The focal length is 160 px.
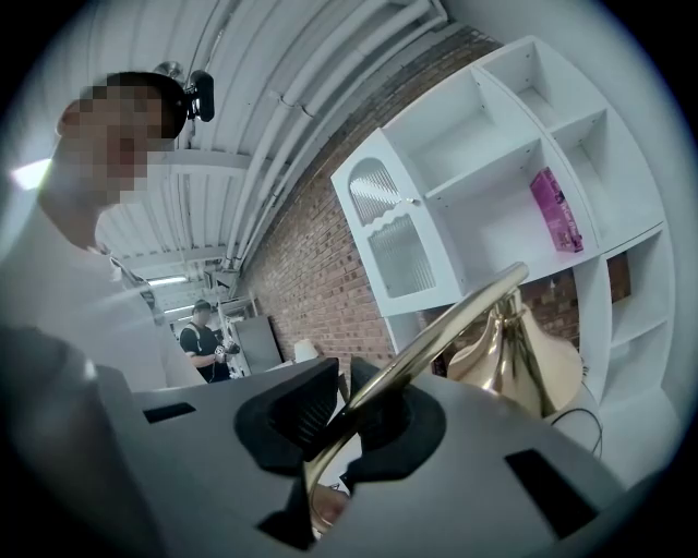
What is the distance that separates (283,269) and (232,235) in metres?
0.831

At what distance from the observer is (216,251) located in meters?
2.621

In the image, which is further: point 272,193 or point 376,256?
point 272,193

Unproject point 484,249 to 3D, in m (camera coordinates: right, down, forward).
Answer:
(0.535, -0.102, 0.521)

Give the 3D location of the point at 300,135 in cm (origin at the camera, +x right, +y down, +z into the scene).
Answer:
(-32.5, -100.3, 94.9)

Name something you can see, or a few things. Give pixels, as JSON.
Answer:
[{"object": "gold cone", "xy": [524, 354]}]

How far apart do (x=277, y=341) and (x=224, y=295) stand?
88.83 inches

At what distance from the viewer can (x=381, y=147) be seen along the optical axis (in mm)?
491

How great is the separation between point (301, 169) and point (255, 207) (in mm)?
624

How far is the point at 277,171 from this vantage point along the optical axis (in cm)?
120.4

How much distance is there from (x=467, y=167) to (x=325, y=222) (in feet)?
3.248

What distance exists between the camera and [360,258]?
106.3 cm

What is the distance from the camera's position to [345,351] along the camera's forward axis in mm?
1310

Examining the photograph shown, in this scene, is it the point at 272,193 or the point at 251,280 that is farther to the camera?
the point at 251,280

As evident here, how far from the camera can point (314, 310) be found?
1524 mm

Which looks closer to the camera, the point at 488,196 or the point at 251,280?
the point at 488,196

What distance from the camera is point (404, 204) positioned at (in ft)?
1.579

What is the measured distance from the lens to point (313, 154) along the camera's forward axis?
4.042ft
